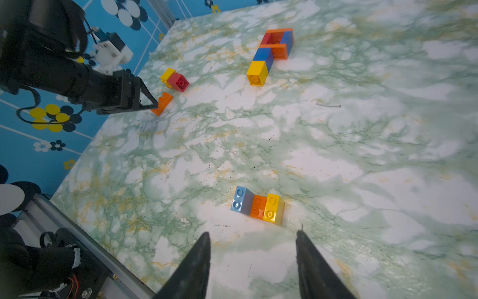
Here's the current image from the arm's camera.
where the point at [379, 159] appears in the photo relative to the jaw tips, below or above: above
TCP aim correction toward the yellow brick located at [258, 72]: 13 mm to the right, 61 mm up
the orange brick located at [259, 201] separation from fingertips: 157 mm
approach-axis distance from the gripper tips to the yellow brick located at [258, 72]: 321 mm
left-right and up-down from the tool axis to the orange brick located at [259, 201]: 11 mm to the right, 93 mm down
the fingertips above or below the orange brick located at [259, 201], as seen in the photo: below
